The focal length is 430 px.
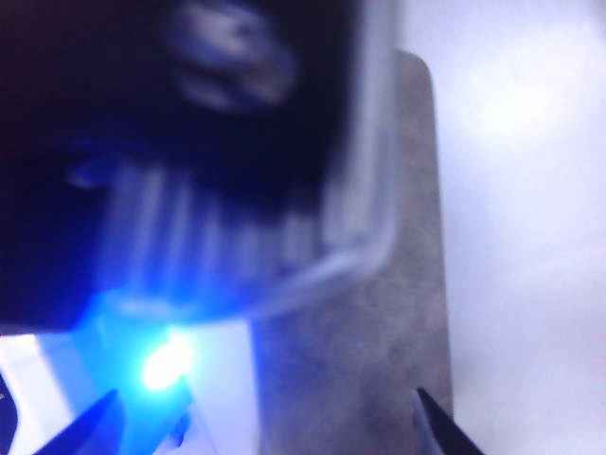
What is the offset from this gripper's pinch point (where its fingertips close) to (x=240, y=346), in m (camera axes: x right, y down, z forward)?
(-0.023, 0.018, 0.104)

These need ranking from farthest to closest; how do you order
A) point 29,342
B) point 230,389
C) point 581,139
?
point 29,342
point 230,389
point 581,139

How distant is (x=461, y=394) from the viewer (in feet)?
0.579

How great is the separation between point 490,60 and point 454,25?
1.8 cm

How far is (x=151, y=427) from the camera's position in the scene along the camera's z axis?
8.56 inches

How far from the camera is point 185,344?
0.677 ft

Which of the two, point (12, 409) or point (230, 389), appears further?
point (12, 409)

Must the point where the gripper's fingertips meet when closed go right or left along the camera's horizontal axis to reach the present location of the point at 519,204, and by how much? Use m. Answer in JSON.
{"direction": "right", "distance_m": 0.088}

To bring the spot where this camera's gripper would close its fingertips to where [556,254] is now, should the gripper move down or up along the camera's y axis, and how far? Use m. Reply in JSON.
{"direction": "up", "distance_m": 0.027}

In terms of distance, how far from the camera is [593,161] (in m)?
0.153

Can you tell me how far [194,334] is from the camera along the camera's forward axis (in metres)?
0.204

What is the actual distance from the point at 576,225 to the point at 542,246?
1.4cm

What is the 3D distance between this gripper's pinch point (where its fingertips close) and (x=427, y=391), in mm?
69

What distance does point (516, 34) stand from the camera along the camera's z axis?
154 millimetres

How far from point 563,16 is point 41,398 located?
0.298 metres

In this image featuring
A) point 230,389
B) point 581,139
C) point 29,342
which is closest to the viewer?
point 581,139

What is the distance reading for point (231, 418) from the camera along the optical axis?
0.205 meters

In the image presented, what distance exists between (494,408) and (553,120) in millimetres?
113

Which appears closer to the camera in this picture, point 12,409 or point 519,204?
point 519,204

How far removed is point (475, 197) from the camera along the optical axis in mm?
165

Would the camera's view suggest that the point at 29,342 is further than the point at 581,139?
Yes

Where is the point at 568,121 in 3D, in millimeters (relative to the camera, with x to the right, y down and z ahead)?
(92, -37, 154)

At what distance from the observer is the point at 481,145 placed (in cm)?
16.2

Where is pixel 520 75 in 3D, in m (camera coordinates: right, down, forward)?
(0.076, -0.054, 0.156)

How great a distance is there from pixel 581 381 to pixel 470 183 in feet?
0.283

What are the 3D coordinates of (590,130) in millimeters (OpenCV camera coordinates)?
(99, -34, 152)

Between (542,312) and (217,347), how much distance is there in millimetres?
139
